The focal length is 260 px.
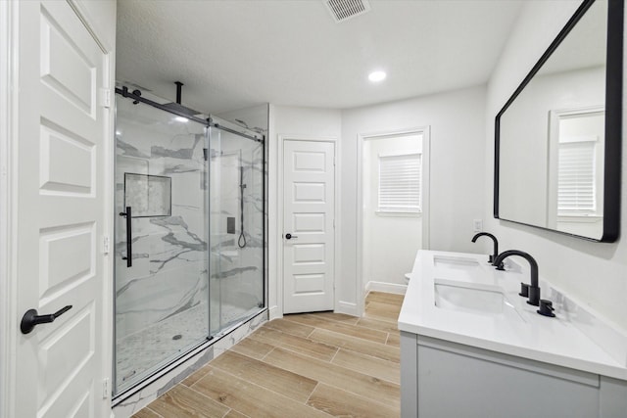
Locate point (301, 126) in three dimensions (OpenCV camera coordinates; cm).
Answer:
(-15, -100, 311)

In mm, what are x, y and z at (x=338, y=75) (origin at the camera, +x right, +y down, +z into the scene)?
(230, -1224, 2344)

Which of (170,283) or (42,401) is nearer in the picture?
(42,401)

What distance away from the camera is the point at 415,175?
364cm

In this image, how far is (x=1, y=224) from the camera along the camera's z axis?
2.45ft

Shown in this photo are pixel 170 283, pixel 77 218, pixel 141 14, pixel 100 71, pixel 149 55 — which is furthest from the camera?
pixel 170 283

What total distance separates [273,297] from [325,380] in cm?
125

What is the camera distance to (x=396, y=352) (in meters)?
2.30

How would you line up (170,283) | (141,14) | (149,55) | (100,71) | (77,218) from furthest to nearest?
(170,283), (149,55), (141,14), (100,71), (77,218)

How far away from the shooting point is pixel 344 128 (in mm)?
3141

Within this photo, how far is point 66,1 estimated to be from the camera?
1021mm

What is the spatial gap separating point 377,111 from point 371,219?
5.38ft

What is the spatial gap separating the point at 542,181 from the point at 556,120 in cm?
27

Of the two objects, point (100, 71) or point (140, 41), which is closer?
point (100, 71)

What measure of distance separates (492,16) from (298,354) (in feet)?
9.46

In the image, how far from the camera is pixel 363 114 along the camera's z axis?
3.03m

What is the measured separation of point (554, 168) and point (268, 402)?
2.08m

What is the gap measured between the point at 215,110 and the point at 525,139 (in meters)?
3.16

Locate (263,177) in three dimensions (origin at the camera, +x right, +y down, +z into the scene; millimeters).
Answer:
(-605, -376, 3061)

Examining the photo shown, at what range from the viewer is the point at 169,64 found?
216 cm

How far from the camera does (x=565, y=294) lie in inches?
38.9

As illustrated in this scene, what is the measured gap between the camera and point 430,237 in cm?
272

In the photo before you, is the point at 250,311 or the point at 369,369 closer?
the point at 369,369
